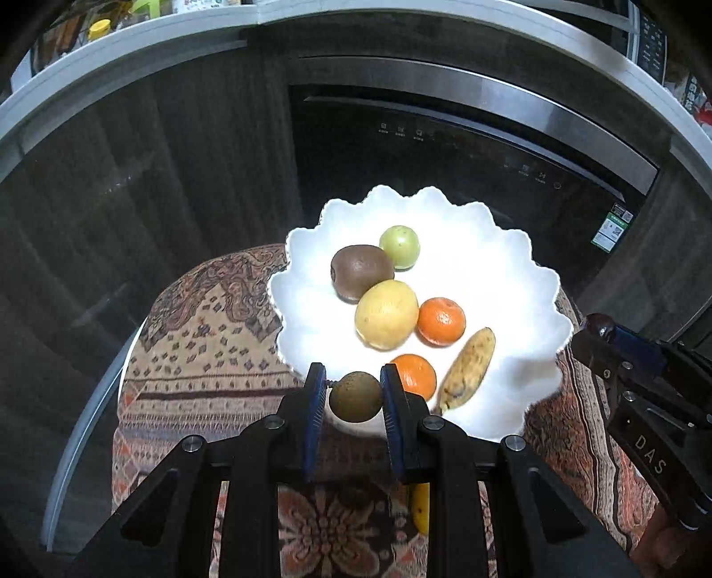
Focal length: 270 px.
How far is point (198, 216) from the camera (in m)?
0.373
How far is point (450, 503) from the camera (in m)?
0.045
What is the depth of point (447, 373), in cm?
24.2
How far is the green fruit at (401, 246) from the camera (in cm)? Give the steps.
Actual size ≈ 4.9 cm
Edge pixels: (389, 227), (414, 264)
Size in pixels = √((414 - 389)² + (264 - 227)²) = 45 px
Depth = focal length × actual size / size in pixels = 270 × 4.9 / 45 = 29.4 cm
